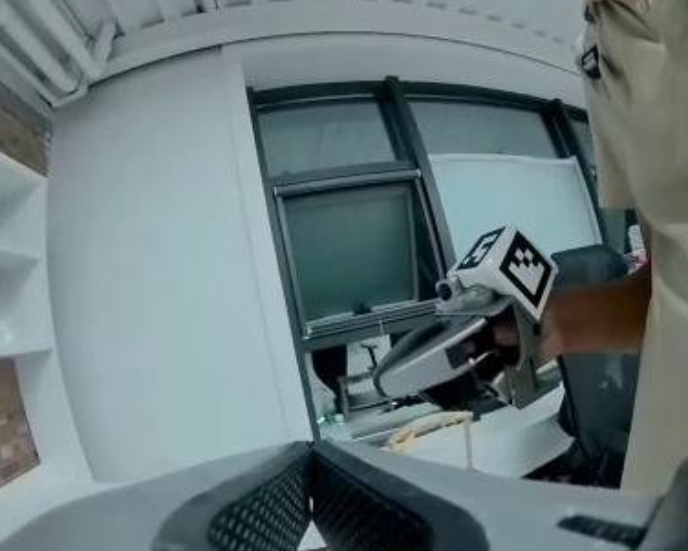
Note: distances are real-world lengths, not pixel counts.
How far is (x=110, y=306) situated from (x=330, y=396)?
127.0 centimetres

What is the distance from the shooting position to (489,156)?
1902mm

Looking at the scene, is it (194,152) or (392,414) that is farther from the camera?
(392,414)

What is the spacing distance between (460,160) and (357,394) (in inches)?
66.66

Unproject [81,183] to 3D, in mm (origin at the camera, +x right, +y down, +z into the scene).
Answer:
(-1287, -505, 1005)

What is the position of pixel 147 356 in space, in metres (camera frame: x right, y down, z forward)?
(-0.824, 0.329, 0.952)

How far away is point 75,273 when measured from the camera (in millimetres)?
940

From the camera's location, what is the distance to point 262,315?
1.09 metres

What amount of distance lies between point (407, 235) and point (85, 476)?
6.598 ft

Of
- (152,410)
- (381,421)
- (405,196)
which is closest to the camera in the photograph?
(152,410)

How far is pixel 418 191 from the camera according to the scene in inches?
65.63

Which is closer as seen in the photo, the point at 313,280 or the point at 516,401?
the point at 516,401

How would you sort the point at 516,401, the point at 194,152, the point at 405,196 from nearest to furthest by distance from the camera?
1. the point at 516,401
2. the point at 194,152
3. the point at 405,196

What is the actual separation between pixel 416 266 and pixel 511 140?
1400 millimetres

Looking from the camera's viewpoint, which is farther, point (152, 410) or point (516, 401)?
point (152, 410)

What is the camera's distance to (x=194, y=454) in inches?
36.20

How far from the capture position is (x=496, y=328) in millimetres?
219

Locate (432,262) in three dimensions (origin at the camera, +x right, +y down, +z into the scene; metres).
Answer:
(0.541, -0.082, 1.678)

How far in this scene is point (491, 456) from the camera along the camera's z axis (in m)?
1.20

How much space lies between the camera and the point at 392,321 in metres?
1.63

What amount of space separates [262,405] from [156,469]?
59.3 cm

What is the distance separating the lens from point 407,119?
1.69 metres

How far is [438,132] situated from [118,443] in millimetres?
2615
